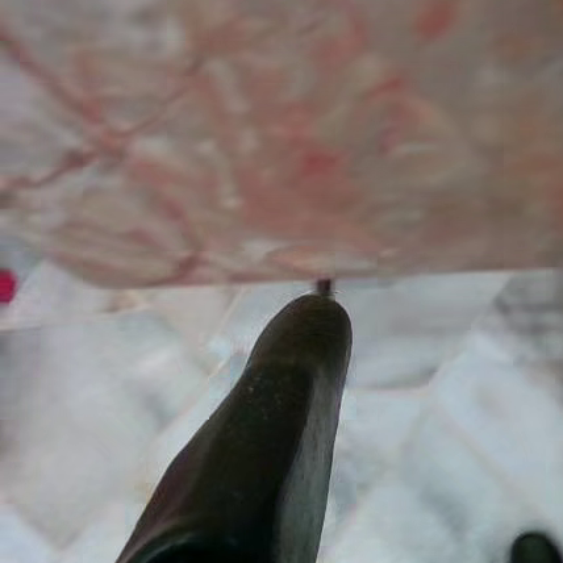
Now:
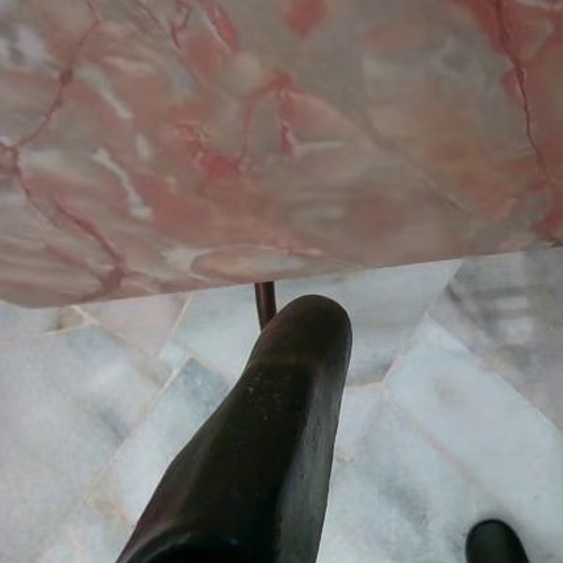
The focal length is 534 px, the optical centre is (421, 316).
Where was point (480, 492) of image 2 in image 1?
[520, 505]
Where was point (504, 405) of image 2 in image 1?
[548, 420]
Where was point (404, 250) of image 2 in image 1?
[474, 257]
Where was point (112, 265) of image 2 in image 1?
[190, 251]
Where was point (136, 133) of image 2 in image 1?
[245, 126]
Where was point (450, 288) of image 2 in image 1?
[499, 300]
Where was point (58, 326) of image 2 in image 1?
[112, 309]
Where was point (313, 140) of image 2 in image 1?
[413, 142]
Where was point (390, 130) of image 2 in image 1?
[489, 138]
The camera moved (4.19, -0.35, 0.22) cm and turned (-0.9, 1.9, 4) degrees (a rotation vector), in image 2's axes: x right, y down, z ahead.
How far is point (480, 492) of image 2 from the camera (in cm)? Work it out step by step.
Same point in image 1: (520, 505)
Lens distortion: small
Without the rotation = (520, 505) rotated by (0.9, -1.9, -4) degrees = (514, 488)
Disparity in x = 514 - 480 = 34 px
Pixels from centre = 514 - 421 = 93 px
Depth = (focal length * move right - pixels from centre * move ahead) / disparity = (534 * 4.19 - 93 * 0.22) / 34 = (2237.46 - 20.46) / 34 = 2217 / 34 = 65.2 cm
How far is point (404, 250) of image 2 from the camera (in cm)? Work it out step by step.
Same point in image 1: (474, 257)
Lens distortion: small
Without the rotation = (474, 257) rotated by (0.9, -1.9, -4) degrees = (452, 246)
Disparity in x = 452 - 404 = 48 px
Pixels from centre = 452 - 421 = 31 px
Depth = (focal length * move right - pixels from centre * move ahead) / disparity = (534 * 4.19 - 31 * 0.22) / 48 = (2237.46 - 6.82) / 48 = 2230.64 / 48 = 46.5 cm
